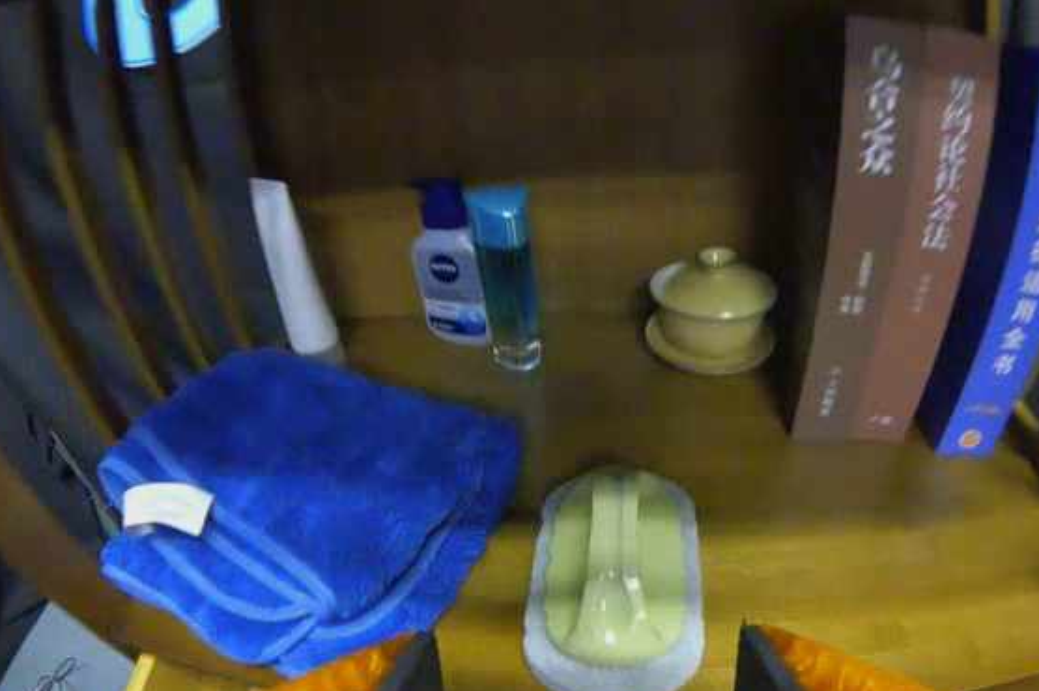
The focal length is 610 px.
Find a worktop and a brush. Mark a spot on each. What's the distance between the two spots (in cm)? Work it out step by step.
Worktop: at (875, 540), depth ≈ 27.8 cm
Brush: at (613, 589), depth ≈ 21.2 cm
Offset across the image ≈ 13.5 cm
Depth offset = 27.8 - 21.2 = 6.6 cm
Total distance = √(offset across the image² + depth offset²) = √(13.5² + 6.6²) = 15.0 cm
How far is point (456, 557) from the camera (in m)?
0.270
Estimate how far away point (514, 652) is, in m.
0.241
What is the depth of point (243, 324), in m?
0.371
